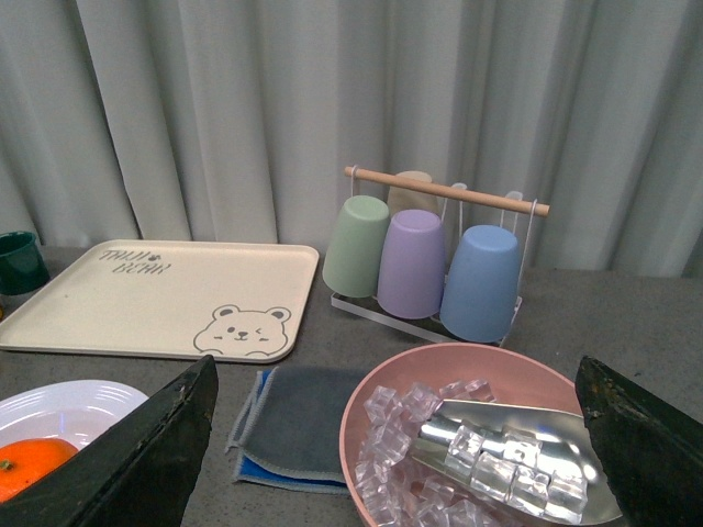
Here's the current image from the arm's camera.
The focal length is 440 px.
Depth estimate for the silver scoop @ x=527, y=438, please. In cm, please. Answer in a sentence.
The silver scoop @ x=527, y=438 sits about 30.8 cm away.
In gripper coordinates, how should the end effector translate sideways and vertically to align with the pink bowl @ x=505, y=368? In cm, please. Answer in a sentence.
To line the gripper up with the pink bowl @ x=505, y=368 in its own frame, it should move 12.4 cm to the right and 19.4 cm down.
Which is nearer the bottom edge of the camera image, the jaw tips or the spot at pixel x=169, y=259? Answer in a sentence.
The jaw tips are nearer the bottom of the camera image than the spot at pixel x=169, y=259.
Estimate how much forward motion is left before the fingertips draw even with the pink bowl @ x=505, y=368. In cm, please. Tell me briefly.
Approx. 20.8 cm.
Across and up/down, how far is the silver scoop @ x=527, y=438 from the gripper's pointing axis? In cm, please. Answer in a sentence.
It's 11.6 cm to the right and 18.9 cm down in the gripper's frame.
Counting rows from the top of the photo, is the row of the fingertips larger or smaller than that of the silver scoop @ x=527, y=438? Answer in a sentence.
The row number is smaller for the fingertips.
